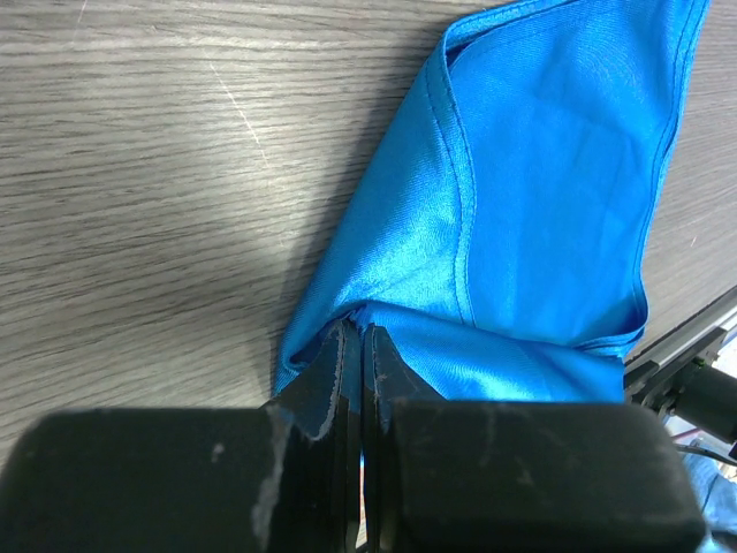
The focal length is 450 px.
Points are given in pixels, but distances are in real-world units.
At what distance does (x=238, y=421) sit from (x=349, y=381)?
0.061 meters

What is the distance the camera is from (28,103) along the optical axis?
8.4 centimetres

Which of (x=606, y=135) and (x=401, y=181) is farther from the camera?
(x=606, y=135)

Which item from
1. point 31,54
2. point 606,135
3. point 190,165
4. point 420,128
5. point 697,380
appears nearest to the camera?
point 31,54

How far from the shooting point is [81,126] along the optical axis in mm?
90

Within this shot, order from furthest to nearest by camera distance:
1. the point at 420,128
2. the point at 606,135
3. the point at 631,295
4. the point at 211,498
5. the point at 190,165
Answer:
1. the point at 631,295
2. the point at 606,135
3. the point at 420,128
4. the point at 190,165
5. the point at 211,498

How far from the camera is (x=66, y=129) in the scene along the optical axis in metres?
0.089

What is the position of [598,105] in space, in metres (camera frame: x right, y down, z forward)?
(0.101, -0.076, 0.197)

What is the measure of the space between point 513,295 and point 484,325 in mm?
23

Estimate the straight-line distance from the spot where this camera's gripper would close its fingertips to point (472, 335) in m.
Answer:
0.066

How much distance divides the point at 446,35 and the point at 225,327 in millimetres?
105

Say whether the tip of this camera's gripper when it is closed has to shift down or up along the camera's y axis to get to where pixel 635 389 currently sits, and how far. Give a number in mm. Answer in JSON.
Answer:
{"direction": "down", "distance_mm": 79}

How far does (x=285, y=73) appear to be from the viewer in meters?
0.110

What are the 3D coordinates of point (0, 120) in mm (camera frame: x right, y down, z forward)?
(-68, -29, 83)

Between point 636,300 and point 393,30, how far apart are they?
0.824ft

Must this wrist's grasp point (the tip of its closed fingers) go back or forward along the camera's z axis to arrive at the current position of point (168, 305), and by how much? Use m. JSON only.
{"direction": "back", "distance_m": 0.033}

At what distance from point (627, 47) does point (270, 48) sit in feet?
0.545

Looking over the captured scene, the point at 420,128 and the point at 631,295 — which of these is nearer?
the point at 420,128

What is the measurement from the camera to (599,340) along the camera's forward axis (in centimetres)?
27.7

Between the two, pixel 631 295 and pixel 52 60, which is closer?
pixel 52 60

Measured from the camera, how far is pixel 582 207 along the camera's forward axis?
222 millimetres

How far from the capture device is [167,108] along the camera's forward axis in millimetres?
98

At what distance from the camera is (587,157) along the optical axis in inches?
8.18

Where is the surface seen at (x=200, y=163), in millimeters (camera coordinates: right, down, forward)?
(-40, -28, 107)

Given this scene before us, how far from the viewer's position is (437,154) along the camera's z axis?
135 mm

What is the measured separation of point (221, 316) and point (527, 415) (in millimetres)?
108

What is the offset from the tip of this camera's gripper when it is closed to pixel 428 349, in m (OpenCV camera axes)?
(0.026, 0.009, 0.025)
